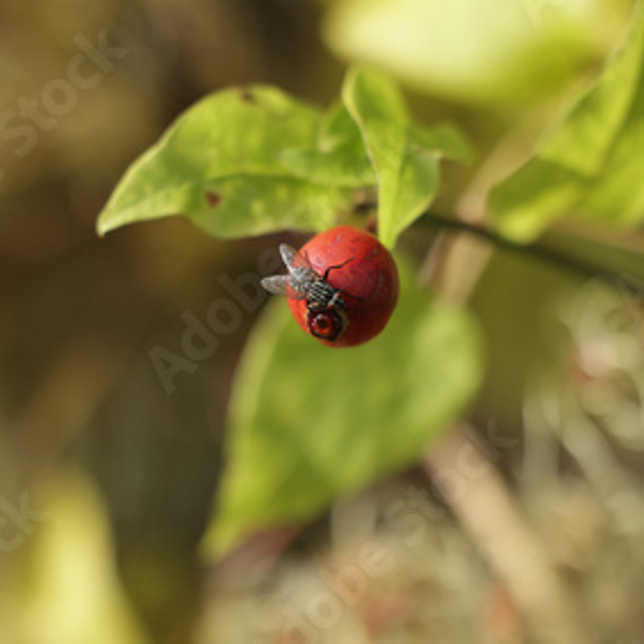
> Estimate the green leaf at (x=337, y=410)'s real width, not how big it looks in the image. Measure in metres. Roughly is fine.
0.02 metres
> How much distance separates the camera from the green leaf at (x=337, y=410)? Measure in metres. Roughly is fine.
0.16 metres
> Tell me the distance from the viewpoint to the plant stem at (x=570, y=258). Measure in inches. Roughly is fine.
6 inches
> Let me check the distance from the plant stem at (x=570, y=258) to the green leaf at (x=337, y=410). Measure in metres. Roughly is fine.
0.03 metres
